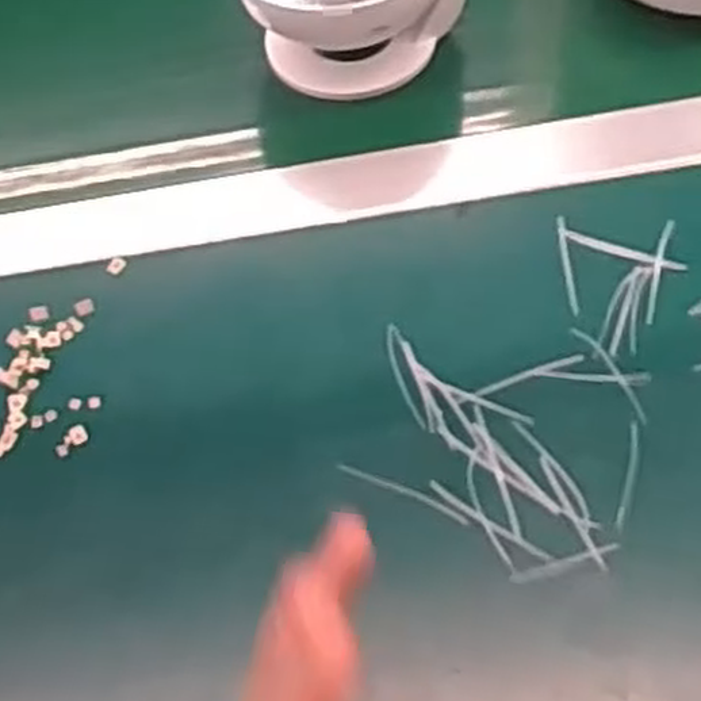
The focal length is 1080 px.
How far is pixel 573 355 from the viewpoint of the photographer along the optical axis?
476mm

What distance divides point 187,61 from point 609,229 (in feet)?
1.18

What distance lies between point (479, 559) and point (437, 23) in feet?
0.96

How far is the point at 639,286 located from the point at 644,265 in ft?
0.03

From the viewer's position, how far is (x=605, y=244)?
0.50 m

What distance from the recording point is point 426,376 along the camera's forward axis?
0.48 m

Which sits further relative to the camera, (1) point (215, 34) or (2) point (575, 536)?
(1) point (215, 34)

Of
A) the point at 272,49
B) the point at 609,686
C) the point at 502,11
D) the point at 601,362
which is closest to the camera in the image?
the point at 609,686

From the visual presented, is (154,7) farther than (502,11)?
No

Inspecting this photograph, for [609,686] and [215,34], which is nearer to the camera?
[609,686]

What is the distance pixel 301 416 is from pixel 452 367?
0.07 metres

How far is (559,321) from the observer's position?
0.49 metres

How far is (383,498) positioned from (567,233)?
0.16 metres

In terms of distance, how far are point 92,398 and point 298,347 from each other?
3.76 inches

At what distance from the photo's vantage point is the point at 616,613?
0.42m

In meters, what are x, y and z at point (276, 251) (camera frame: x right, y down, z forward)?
(-0.036, -0.048, 0.519)

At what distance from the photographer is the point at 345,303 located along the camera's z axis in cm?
49.8

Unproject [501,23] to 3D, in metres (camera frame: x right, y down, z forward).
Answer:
(0.157, -0.340, 1.119)

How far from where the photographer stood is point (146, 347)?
0.49m

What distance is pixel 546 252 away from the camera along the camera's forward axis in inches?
19.77

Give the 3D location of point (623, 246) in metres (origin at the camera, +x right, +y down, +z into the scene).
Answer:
(0.121, -0.047, 0.498)

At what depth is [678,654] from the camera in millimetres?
419

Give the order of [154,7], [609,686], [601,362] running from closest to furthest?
1. [609,686]
2. [601,362]
3. [154,7]
